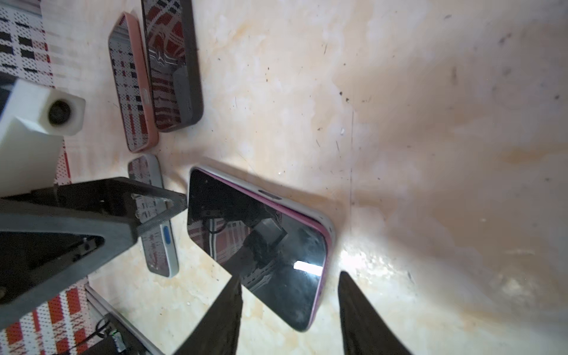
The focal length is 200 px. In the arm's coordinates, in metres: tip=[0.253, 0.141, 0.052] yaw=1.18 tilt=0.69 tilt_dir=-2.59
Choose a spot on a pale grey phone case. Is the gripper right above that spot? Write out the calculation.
Pale grey phone case: at (329, 224)
Spot straight below the gripper: (315, 257)
Offset right in the image ≈ 0.004 m
Offset up in the image ≈ 0.017 m
Image right, in the arm's axes = (cos(yaw), sin(yaw)) = (cos(1.18), sin(1.18)) = (0.381, 0.925)
Image up, in the arm's axes = (-sin(yaw), cos(yaw)) = (-0.925, 0.381)
Move = offset right × image right + offset up × image up = 0.004 × (0.381, 0.925) + 0.017 × (-0.925, 0.381) = (-0.014, 0.010) m
Target = tip + move = (0.253, 0.141) + (-0.014, 0.010) = (0.239, 0.151) m
Distance to move = √((-0.014)² + 0.010²) = 0.017 m
Lined up (within 0.02 m)? 0.017 < 0.02, so yes
